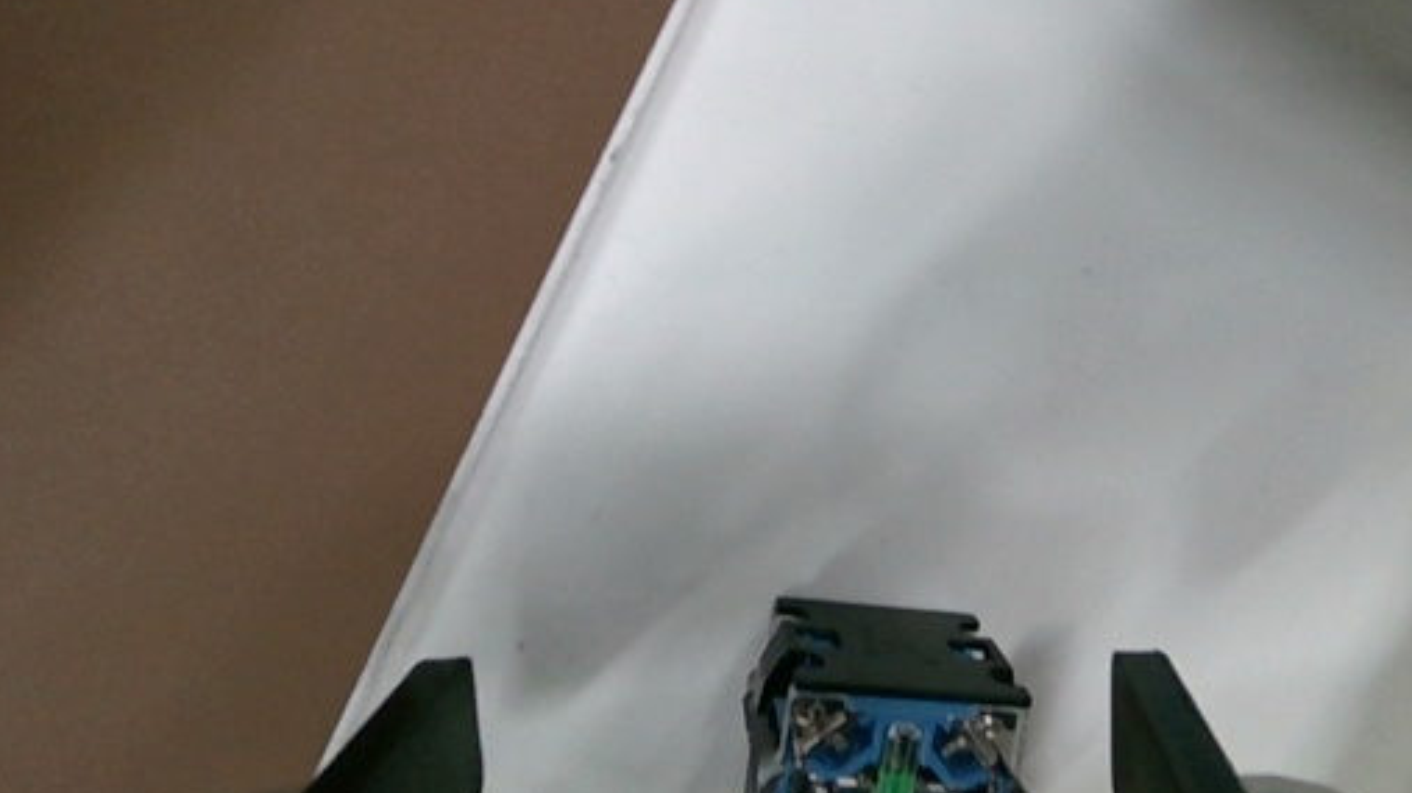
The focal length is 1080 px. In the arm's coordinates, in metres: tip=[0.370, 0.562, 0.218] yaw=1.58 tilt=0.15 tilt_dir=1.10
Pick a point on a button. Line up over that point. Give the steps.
Button: at (884, 763)
Spot straight below the gripper: (793, 671)
Gap right in the image ~ 0.011 m
Gap up in the image ~ -0.004 m
Image right, in the arm's axes = (cos(yaw), sin(yaw)) = (cos(1.58), sin(1.58)) = (-0.009, 1.000)
Image up, in the arm's axes = (-sin(yaw), cos(yaw)) = (-1.000, -0.009)
Move = gap right * image right + gap up * image up = 0.011 * (-0.009, 1.000) + (-0.004) * (-1.000, -0.009) = (0.004, 0.011) m
Goal = tip + move = (0.370, 0.562) + (0.004, 0.011) = (0.374, 0.573) m
Length of the move = sqrt(0.004**2 + 0.011**2) = 0.012 m
Lined up before the move (within 0.02 m)? 0.012 < 0.02, so yes
